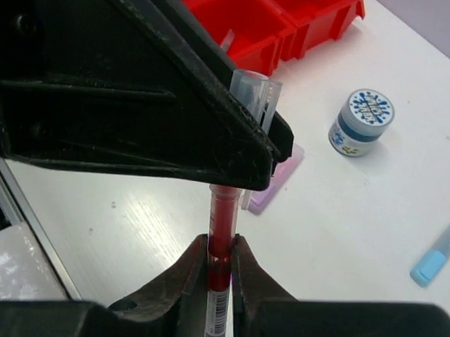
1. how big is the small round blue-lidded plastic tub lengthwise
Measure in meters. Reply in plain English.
Around 0.092m, longest side.
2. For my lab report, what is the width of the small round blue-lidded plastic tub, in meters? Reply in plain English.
Probably around 0.060m.
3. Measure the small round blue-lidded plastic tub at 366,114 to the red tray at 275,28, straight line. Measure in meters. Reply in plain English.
Around 0.188m.
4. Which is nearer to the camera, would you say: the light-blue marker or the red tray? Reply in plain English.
The light-blue marker is nearer the lens.
